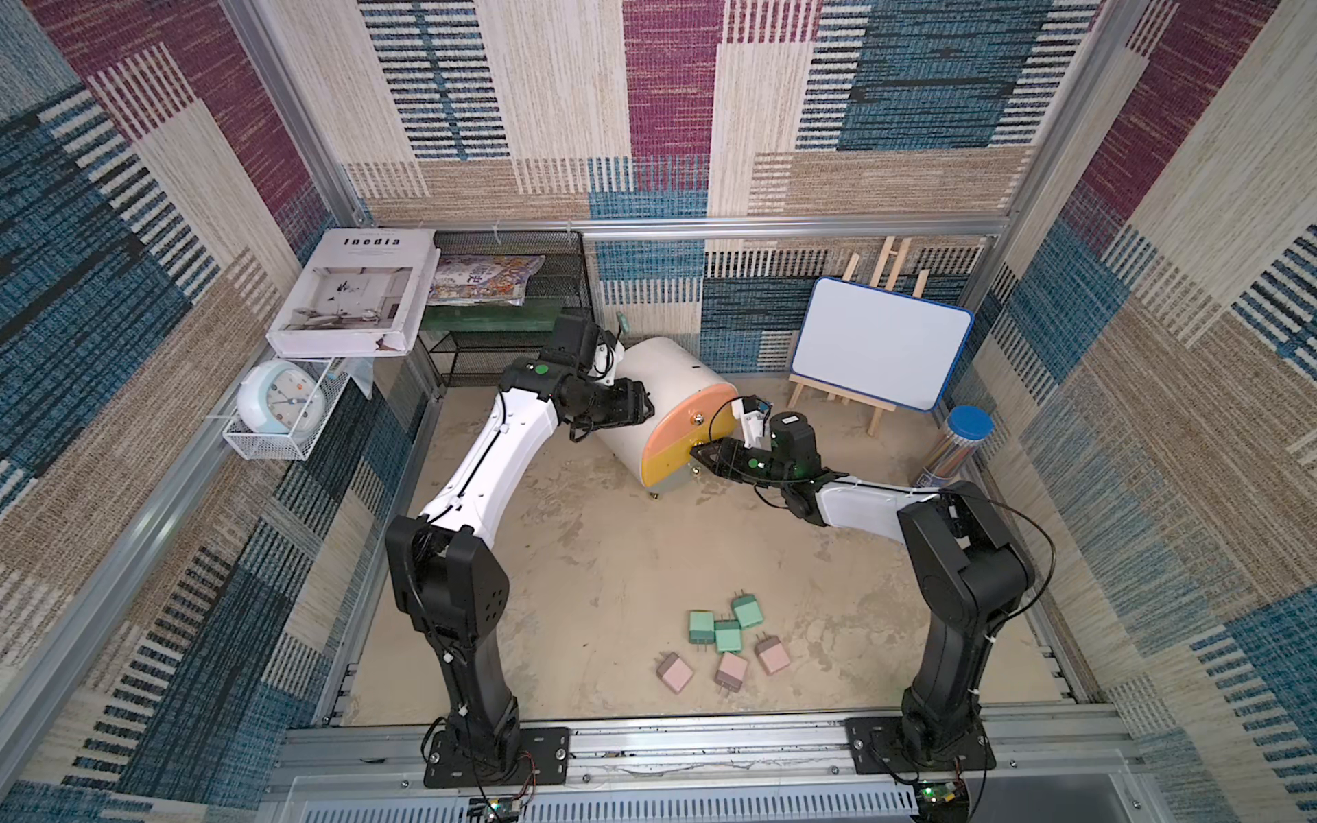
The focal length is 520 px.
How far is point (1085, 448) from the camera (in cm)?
82.6
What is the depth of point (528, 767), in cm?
73.7
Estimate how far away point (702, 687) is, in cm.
80.8
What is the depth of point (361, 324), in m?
0.72
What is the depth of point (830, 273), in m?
1.07
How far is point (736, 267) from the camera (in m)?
1.06
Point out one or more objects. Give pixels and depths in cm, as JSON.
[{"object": "green plug cube one", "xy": [748, 613], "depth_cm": 86.5}, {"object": "green plug cube two", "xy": [702, 629], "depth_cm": 84.3}, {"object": "white board on easel", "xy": [901, 350], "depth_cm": 98.9}, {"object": "blue lid pencil canister", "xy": [968, 426], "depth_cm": 87.6}, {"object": "green plug cube three", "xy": [728, 631], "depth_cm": 84.6}, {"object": "black wire shelf rack", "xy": [462, 344], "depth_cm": 117.0}]
